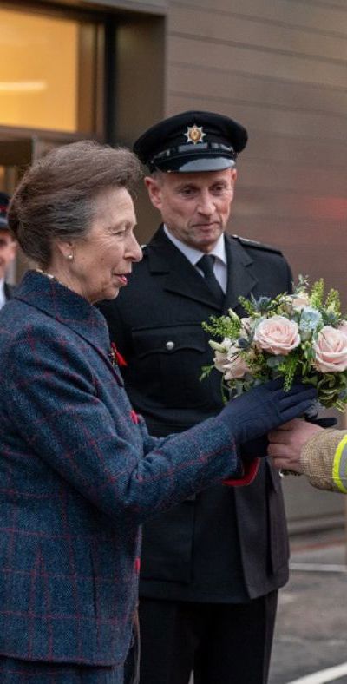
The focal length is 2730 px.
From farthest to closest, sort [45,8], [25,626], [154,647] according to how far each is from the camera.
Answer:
1. [45,8]
2. [154,647]
3. [25,626]

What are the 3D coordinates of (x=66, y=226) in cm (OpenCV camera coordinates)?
(-24, -25, 601)

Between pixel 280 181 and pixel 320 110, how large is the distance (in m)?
0.78

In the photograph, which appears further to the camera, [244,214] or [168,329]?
[244,214]

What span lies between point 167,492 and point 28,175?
806 mm

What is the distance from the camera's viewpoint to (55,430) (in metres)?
5.73

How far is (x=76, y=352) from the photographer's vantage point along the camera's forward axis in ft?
19.3

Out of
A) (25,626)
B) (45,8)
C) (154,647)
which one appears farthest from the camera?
(45,8)

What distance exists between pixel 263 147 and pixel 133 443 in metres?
11.3

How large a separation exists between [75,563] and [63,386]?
0.40 meters

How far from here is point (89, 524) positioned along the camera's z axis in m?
5.91

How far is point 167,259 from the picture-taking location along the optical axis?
8242 millimetres

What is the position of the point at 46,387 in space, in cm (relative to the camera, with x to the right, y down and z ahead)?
(-27, 10, 572)

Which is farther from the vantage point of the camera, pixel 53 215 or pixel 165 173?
pixel 165 173

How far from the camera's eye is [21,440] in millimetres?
5832

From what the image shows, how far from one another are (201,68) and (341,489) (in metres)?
9.36

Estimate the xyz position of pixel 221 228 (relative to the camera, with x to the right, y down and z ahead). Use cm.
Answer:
(14, -34, 820)

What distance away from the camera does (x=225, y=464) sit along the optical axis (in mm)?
6152

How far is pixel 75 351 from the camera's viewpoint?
19.3 feet

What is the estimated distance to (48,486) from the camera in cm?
584

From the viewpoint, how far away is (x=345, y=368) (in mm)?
6922

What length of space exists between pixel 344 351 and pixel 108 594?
1.18 m

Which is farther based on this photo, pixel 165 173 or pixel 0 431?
pixel 165 173
